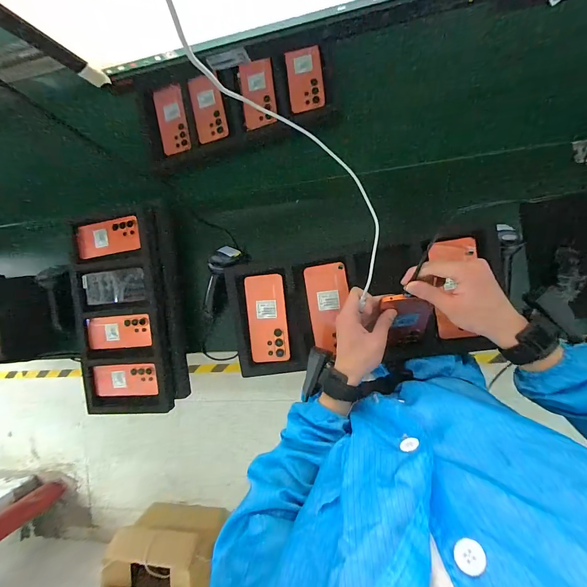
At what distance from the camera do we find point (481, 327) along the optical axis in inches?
14.45

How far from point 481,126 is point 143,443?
225.6 cm

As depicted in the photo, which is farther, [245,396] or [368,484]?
[245,396]

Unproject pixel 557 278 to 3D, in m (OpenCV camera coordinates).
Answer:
(0.556, -0.033, 0.639)

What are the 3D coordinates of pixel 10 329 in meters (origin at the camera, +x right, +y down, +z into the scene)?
(-0.810, 0.103, 0.869)

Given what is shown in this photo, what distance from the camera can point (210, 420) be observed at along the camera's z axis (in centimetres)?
210.1

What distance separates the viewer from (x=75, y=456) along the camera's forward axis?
6.012ft

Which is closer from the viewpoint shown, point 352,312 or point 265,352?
point 352,312

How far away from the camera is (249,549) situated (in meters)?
0.325

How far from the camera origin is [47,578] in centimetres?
153.5

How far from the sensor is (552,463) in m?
0.249

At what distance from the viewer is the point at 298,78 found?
0.717 meters

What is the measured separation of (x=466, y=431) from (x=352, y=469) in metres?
0.121

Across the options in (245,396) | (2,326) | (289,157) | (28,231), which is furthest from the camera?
(245,396)

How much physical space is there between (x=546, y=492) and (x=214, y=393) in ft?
6.990

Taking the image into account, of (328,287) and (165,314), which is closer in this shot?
(328,287)

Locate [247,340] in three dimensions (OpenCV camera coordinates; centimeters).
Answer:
(-9.4, 9.6, 62.1)

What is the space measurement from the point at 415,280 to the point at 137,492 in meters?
2.101

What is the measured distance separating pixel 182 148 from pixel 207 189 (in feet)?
0.413

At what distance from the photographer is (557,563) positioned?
0.617 ft

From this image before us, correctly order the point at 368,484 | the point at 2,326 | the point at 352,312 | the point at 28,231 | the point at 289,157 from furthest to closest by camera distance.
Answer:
the point at 28,231 > the point at 2,326 > the point at 289,157 > the point at 352,312 > the point at 368,484

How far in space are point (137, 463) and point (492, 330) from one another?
6.936 ft

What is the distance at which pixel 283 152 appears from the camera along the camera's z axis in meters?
0.711
